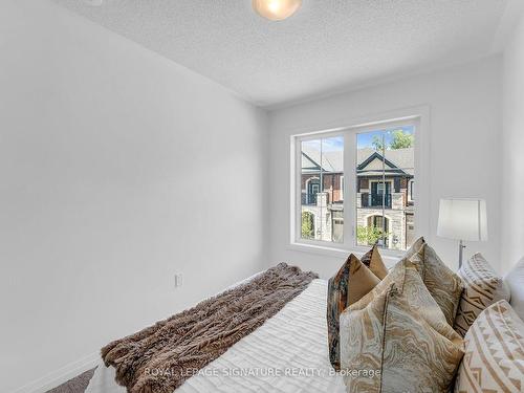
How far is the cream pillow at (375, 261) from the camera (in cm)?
124.4
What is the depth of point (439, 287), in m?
1.052
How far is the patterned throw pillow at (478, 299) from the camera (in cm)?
97.1
